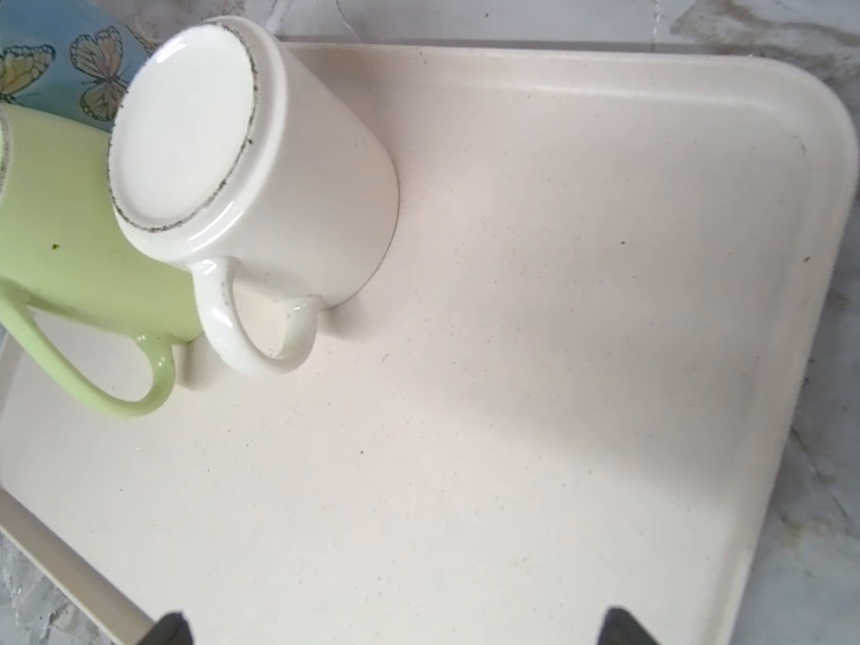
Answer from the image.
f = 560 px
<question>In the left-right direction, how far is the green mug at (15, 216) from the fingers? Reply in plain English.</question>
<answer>For the green mug at (15, 216): 5.3 inches to the left.</answer>
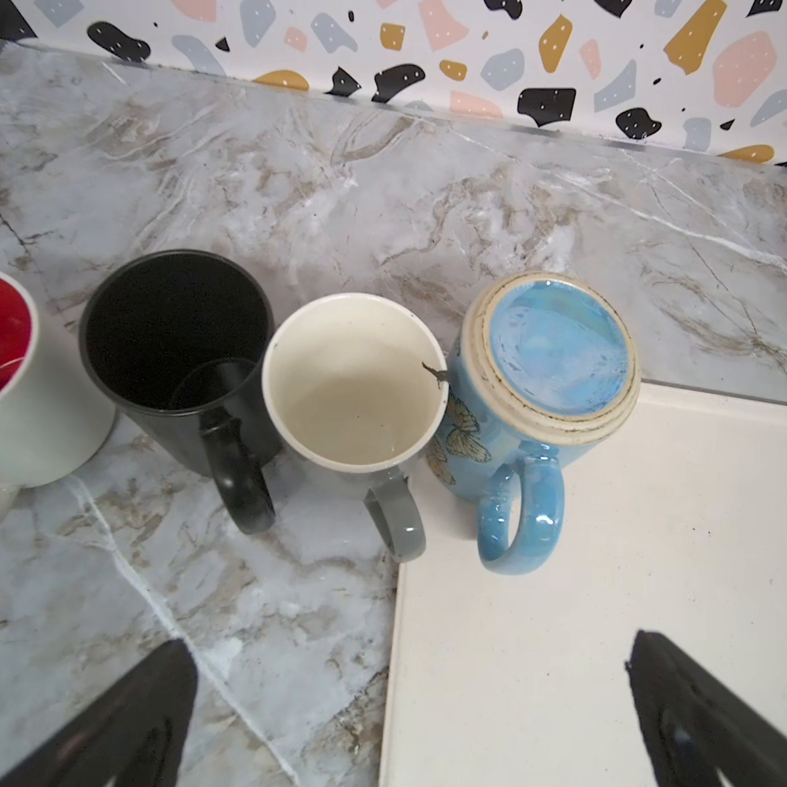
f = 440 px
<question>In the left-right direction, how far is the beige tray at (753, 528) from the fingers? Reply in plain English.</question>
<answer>For the beige tray: 9.0 inches to the right.</answer>
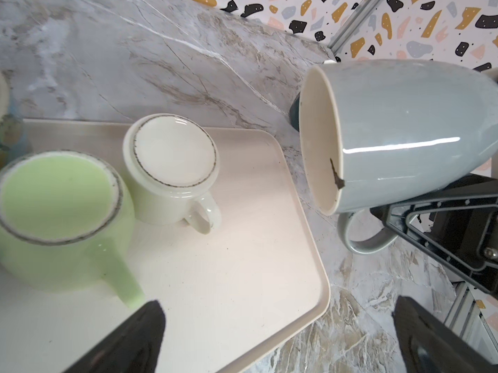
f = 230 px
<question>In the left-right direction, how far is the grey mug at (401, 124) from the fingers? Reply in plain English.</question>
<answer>For the grey mug at (401, 124): 2.2 inches to the right.</answer>
